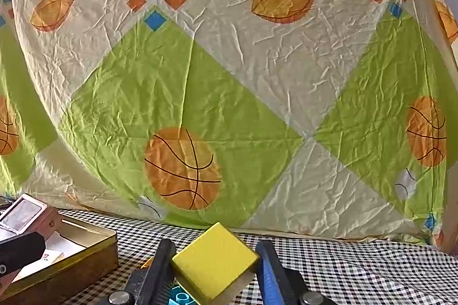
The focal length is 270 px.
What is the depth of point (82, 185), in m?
0.57
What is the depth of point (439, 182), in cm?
45.4
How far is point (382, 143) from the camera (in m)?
0.48
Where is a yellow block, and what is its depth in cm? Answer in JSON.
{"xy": [214, 268], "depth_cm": 10.2}
